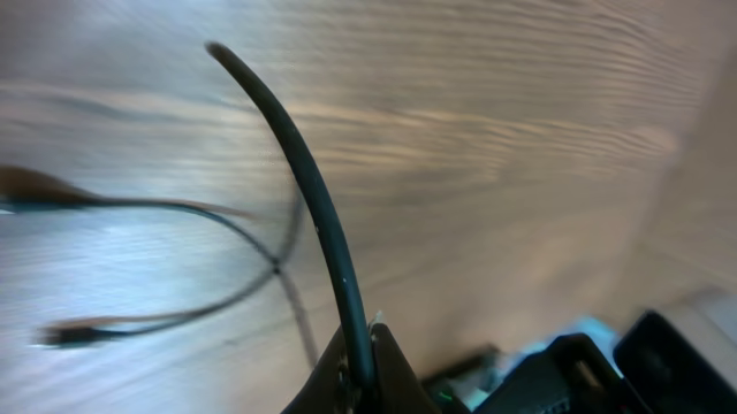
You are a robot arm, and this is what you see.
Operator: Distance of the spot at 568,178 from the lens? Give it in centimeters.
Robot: 51.1 centimeters
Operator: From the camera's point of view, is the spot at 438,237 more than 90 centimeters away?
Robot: no
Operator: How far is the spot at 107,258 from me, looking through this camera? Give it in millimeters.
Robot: 228 millimeters
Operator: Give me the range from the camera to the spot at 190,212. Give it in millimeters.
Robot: 245 millimeters
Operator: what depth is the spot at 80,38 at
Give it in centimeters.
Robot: 17.9 centimeters
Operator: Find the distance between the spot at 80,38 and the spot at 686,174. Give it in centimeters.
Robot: 92.0 centimeters
